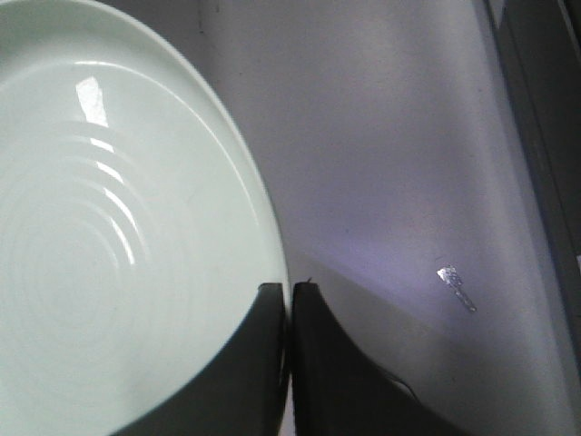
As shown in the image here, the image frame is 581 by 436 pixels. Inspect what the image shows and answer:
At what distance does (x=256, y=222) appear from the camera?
5.34 inches

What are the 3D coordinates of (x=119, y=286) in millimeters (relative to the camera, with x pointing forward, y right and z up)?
(147, -57, -28)

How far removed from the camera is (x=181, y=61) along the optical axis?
0.424ft

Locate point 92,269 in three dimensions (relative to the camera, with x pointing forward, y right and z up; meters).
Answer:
(0.150, -0.066, -0.022)

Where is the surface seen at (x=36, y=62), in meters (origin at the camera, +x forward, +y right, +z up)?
(0.152, -0.086, 0.047)

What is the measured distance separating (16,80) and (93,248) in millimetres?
64

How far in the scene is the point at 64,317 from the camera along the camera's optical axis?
0.15m

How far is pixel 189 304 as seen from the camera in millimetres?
141

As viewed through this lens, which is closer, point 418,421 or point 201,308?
point 418,421

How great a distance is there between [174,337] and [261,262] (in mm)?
38

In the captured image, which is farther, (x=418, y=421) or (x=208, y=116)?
(x=208, y=116)

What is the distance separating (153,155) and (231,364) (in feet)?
0.28

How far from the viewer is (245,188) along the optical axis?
0.446 ft

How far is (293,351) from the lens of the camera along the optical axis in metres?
0.10

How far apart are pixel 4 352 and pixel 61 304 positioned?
1.22 inches

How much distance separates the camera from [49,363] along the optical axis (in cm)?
15.5

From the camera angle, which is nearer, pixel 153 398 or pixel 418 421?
pixel 418 421

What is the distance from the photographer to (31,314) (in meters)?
0.16

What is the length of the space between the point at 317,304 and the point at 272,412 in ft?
0.13

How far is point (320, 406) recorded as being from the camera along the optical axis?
6.5 centimetres

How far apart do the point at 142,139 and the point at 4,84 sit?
0.187 ft
